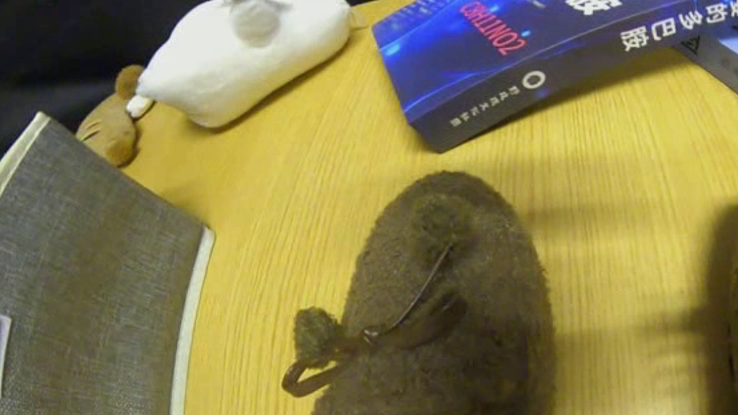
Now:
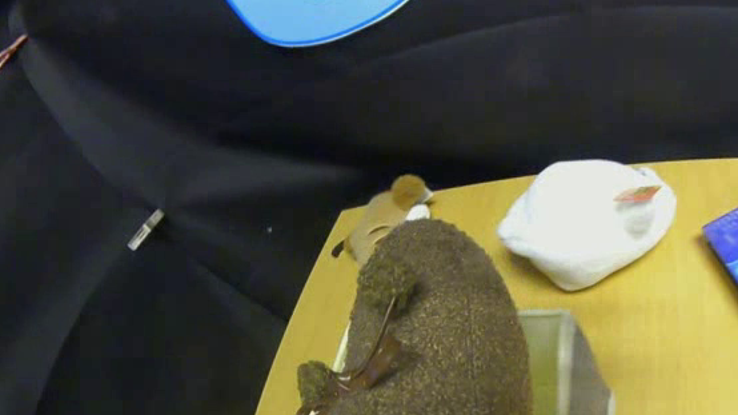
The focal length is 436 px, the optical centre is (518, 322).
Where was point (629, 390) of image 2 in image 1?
[230, 233]
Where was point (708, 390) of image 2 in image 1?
[321, 215]
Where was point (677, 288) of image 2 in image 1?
[330, 103]
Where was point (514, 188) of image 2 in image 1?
hidden
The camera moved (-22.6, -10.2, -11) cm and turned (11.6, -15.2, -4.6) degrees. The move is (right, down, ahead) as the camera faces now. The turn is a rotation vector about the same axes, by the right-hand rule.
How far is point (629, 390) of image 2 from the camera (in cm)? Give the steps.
In image 1: (230, 233)
Lens distortion: too large to triangulate
Depth by eye ~ 41.0 cm
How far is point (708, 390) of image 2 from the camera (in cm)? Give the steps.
In image 1: (321, 215)
Lens distortion: too large to triangulate
Depth by eye ~ 38.2 cm
